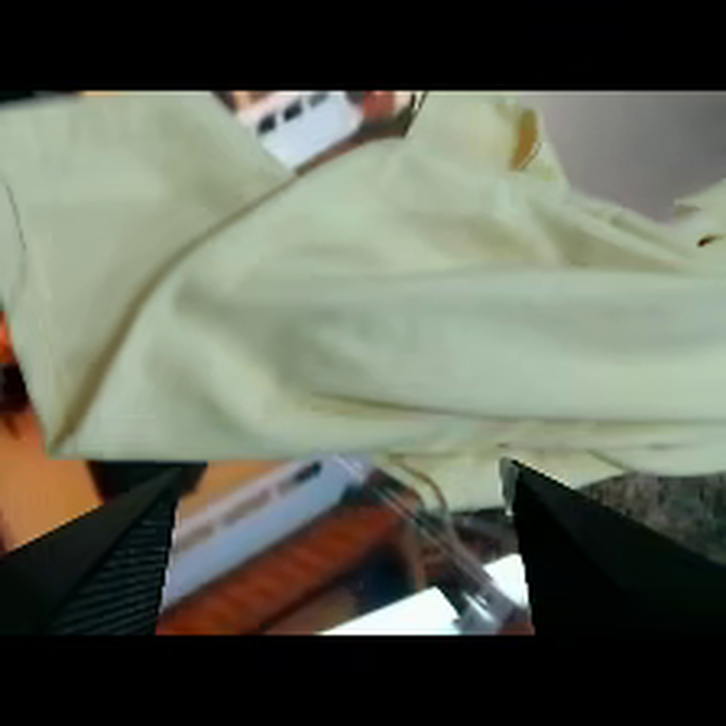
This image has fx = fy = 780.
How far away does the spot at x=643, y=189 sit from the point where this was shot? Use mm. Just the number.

407

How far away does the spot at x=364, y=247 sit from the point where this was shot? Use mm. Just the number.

358

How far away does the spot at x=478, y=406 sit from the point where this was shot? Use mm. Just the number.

382

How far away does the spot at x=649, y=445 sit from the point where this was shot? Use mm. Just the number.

438

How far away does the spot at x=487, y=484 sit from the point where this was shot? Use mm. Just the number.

413

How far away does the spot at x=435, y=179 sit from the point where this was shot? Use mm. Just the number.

363

